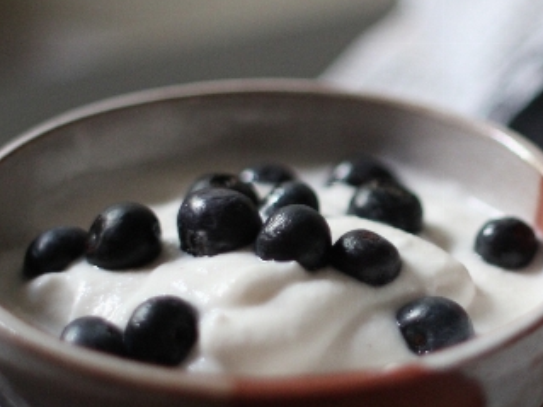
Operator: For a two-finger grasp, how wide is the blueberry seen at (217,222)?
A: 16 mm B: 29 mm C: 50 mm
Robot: A
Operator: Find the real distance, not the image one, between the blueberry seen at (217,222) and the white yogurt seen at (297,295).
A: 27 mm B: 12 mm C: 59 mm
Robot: A
